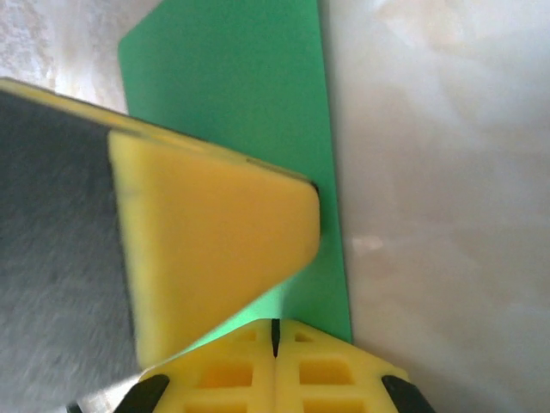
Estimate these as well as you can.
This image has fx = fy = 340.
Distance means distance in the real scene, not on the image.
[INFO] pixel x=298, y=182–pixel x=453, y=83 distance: 3.1 cm.
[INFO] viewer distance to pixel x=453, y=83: 5.5 cm.
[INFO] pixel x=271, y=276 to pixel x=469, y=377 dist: 4.2 cm.
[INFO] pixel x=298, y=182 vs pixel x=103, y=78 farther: Pixel x=103, y=78.
